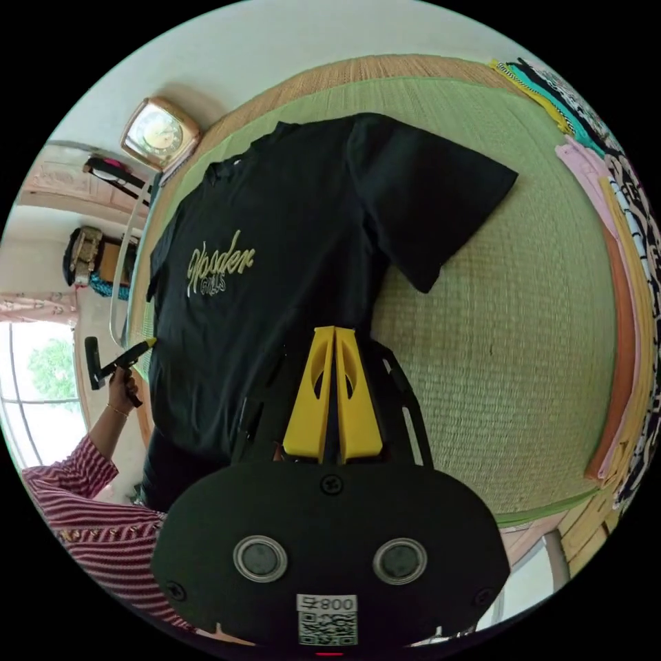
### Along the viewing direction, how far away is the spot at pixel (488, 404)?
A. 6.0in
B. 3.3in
A.

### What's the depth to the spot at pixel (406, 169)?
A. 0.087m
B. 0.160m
B.

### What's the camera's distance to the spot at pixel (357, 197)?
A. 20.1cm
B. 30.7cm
A.

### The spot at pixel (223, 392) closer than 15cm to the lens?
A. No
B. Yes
A.

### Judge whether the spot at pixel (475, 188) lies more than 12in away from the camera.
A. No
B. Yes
A.

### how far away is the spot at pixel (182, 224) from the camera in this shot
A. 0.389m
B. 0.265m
A.

